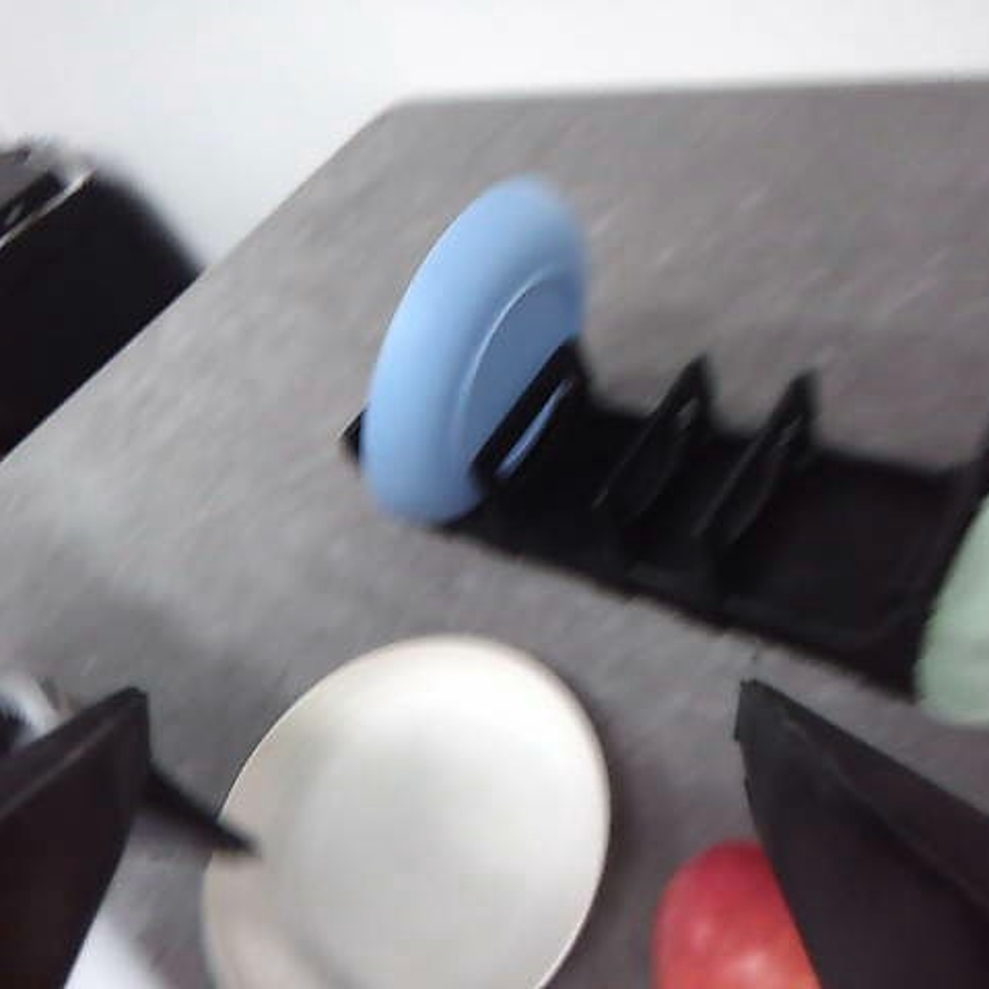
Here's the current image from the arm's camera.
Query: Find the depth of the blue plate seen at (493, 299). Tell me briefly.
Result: The estimated depth of the blue plate seen at (493, 299) from the camera is 17.3 in.
